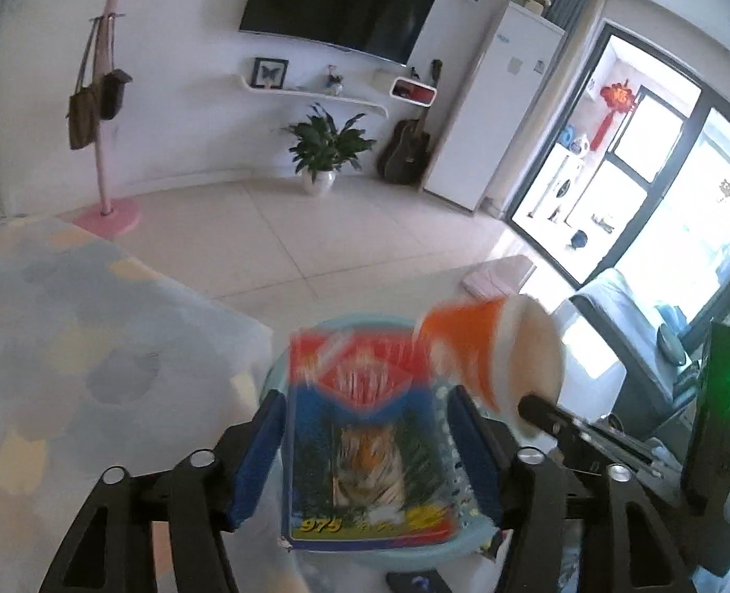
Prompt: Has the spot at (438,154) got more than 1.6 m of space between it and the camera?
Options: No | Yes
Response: Yes

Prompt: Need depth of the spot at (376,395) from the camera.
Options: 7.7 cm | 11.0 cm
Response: 11.0 cm

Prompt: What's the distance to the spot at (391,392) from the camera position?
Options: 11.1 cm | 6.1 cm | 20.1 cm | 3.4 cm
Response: 11.1 cm

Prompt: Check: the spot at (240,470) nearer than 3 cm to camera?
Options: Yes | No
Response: No

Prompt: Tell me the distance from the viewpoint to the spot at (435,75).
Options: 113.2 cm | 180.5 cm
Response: 180.5 cm

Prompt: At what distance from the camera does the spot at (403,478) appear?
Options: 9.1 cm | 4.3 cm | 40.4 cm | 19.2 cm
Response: 9.1 cm

